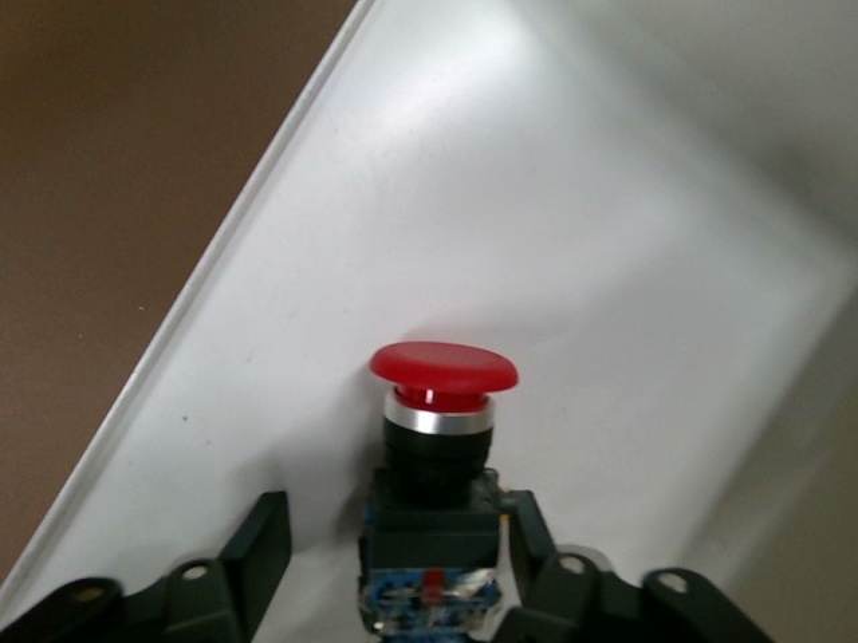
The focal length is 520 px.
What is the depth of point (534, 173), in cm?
15.3
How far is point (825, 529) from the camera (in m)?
0.168
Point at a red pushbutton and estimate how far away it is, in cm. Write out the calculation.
Position in the image: (439, 375)
Endpoints: (381, 377), (516, 377)
Size in the image = 516 - 381 = 135 px
True size ≈ 3.5 cm
Depth = focal length × true size / size in the image = 520 × 3.5 / 135 = 13.5 cm
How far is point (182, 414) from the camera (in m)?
0.147
